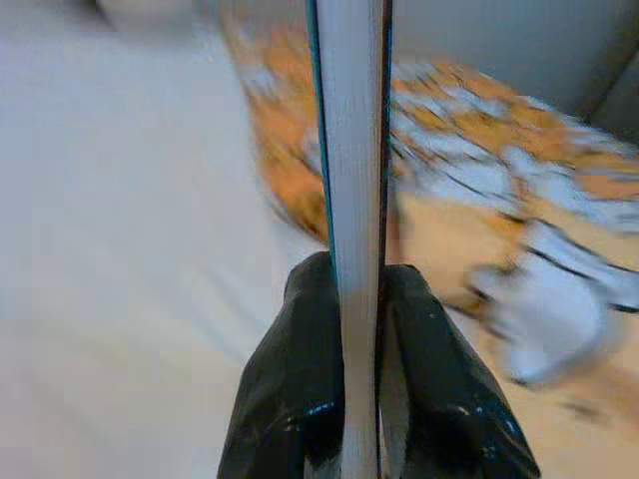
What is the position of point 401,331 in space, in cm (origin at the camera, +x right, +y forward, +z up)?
(1.3, 7.0, -1.6)

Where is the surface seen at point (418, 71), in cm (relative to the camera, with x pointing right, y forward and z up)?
(20.5, 88.1, 36.6)

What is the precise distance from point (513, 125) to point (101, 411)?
78.9cm

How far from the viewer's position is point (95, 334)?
0.26m

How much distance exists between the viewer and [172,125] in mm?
492

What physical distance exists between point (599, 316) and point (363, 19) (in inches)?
12.27

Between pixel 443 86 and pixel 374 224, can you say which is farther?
pixel 443 86

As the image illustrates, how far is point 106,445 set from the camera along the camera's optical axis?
0.22m

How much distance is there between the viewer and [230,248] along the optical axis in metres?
0.35

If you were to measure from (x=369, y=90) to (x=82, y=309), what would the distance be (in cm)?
27.6

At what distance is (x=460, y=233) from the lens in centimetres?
35.2

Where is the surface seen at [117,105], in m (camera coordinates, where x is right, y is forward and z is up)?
(-0.256, 0.504, 0.168)

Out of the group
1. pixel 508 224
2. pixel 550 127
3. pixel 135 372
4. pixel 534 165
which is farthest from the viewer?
pixel 550 127

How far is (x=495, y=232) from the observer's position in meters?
0.35

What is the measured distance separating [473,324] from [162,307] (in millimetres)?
237

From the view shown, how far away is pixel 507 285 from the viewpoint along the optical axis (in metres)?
0.32

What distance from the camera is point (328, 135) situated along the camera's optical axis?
0.239 ft

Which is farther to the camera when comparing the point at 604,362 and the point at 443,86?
the point at 443,86

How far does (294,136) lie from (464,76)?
60.6 cm

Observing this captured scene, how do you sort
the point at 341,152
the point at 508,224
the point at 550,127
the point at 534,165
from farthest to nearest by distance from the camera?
the point at 550,127 → the point at 534,165 → the point at 508,224 → the point at 341,152

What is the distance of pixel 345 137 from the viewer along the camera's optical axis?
72 mm

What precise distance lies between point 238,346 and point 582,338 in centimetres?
24.4
